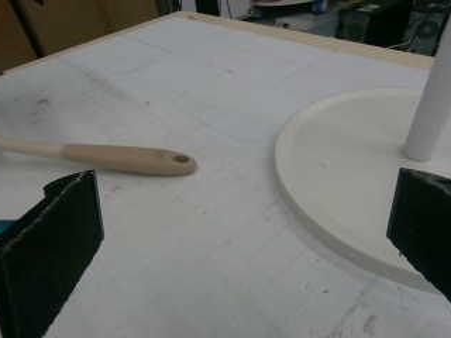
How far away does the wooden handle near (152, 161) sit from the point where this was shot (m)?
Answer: I'd say 0.249 m.
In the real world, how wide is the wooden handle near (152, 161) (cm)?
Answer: 2.0 cm
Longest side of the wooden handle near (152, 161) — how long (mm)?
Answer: Probably 118 mm.
